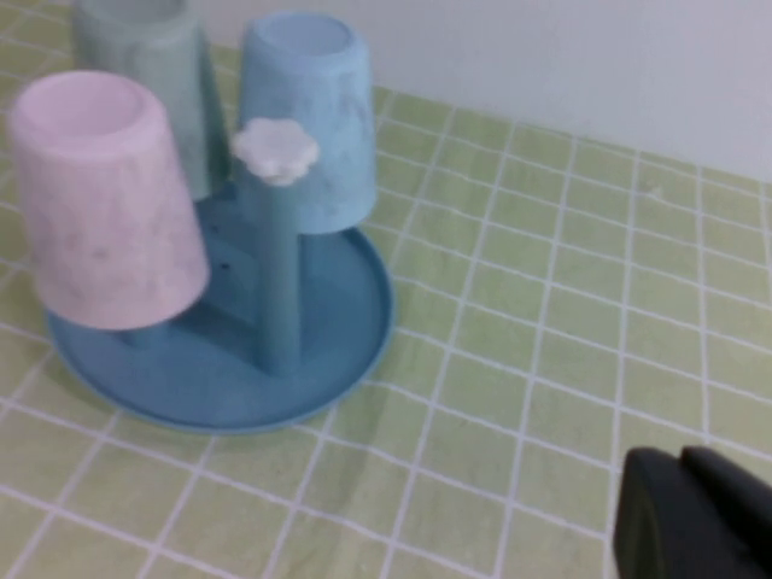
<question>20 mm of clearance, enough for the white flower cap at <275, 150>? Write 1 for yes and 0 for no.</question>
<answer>0</answer>
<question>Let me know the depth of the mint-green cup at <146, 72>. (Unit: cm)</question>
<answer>32.3 cm</answer>
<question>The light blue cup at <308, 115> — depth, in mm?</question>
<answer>329 mm</answer>
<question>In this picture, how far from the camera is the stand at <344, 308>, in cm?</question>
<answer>42.2 cm</answer>
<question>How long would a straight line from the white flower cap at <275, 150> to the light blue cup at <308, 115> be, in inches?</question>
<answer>2.1 in</answer>
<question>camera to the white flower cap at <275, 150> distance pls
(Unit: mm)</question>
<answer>283 mm</answer>
